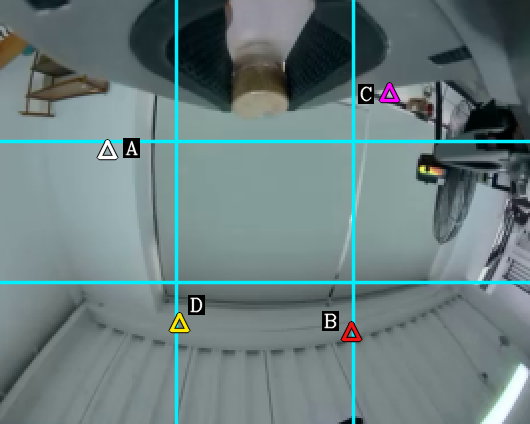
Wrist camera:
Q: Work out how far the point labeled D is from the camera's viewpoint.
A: 141cm.
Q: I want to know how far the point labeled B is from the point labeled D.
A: 179cm.
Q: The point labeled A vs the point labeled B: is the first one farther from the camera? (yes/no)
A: No.
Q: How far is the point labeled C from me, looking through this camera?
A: 113cm.
